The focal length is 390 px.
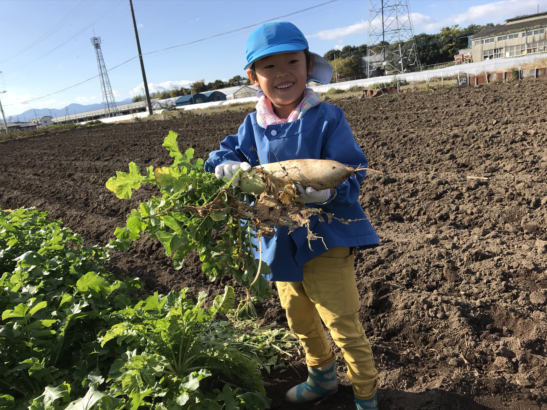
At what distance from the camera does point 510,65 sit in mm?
21203

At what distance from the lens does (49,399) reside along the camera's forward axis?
159 centimetres

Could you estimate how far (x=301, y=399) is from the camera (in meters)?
2.39

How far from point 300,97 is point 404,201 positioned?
3590mm

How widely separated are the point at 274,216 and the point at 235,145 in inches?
24.5

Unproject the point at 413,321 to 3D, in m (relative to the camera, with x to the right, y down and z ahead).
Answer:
(1.06, 0.89, 2.96)

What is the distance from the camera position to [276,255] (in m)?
2.09

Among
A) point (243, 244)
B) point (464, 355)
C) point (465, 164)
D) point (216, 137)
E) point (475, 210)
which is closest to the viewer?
point (243, 244)

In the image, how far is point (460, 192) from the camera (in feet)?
17.0

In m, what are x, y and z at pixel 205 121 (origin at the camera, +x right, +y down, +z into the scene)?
(-3.23, -3.98, 18.52)

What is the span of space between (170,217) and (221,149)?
580 mm

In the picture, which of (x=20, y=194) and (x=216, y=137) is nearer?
(x=20, y=194)

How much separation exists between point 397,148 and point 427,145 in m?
0.57

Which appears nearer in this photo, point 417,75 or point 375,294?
point 375,294

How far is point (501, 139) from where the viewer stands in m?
6.88

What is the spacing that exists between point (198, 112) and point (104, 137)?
12402 millimetres

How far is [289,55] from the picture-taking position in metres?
2.07

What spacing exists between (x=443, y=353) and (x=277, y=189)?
1741 mm

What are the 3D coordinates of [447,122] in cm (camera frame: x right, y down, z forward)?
(401, -189, 894)

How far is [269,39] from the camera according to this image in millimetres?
2016

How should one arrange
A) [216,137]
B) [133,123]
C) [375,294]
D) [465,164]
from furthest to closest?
[133,123], [216,137], [465,164], [375,294]

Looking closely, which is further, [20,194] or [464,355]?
[20,194]

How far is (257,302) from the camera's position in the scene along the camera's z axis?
11.8ft
